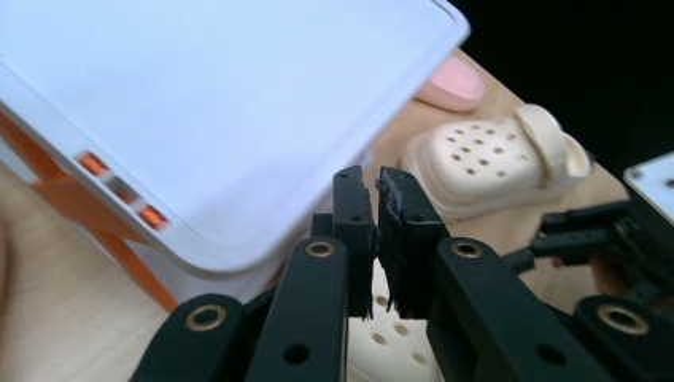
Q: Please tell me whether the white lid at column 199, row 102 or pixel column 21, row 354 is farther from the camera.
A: pixel column 21, row 354
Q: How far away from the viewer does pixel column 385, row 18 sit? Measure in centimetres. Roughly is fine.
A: approximately 21 centimetres
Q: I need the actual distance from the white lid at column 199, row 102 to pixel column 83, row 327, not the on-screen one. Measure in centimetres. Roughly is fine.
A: approximately 19 centimetres
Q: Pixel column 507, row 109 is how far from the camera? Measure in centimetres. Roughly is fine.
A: approximately 52 centimetres
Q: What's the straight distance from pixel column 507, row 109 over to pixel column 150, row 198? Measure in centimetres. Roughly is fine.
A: approximately 53 centimetres
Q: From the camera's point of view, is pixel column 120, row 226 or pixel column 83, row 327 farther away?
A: pixel column 83, row 327
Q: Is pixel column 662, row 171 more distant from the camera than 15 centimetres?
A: yes
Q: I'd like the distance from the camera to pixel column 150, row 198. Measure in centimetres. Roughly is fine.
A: approximately 11 centimetres
